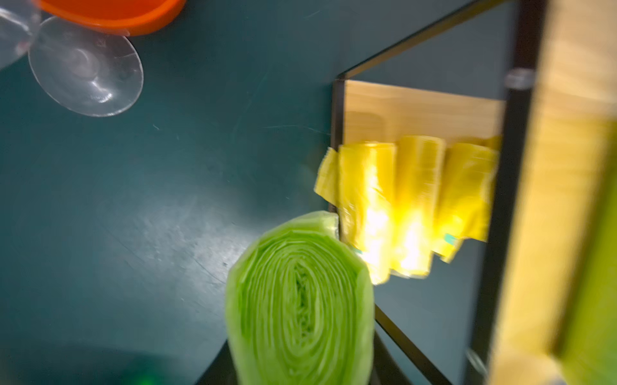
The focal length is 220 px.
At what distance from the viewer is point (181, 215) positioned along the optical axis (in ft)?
0.688

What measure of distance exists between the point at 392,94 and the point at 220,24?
0.637 feet

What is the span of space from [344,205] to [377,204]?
30 millimetres

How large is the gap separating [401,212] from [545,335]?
0.439ft

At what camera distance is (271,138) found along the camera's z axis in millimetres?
227

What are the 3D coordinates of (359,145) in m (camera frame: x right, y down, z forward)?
(0.050, -0.034, 0.199)

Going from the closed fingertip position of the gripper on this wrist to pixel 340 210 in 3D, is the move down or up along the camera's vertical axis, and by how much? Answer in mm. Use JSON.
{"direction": "up", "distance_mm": 26}

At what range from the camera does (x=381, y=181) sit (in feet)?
0.660

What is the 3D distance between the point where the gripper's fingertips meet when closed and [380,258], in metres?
0.144

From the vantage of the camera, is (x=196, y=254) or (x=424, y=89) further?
(x=424, y=89)

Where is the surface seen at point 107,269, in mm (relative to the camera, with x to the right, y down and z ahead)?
(-179, 71, 196)

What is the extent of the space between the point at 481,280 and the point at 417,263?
0.166m

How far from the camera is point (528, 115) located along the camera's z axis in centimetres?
7.3

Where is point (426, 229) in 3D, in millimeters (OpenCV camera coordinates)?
(134, 45, 240)

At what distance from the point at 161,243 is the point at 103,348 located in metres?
0.108

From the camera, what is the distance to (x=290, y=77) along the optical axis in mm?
224

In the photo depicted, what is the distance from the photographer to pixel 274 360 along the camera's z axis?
63 millimetres

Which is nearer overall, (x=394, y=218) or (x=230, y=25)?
(x=230, y=25)

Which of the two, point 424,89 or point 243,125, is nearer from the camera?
point 243,125

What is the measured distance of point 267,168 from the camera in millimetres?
231

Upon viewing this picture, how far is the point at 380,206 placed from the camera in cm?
20.4

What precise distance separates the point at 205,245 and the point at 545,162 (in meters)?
0.247

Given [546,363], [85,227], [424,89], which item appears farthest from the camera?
[424,89]

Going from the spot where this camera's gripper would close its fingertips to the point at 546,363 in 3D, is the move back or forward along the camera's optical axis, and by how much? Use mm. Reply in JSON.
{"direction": "forward", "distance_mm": 17}

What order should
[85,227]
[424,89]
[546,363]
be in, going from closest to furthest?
[546,363] → [85,227] → [424,89]

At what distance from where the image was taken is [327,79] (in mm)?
238

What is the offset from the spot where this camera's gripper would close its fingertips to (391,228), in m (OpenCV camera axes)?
(0.089, -0.009, 0.127)
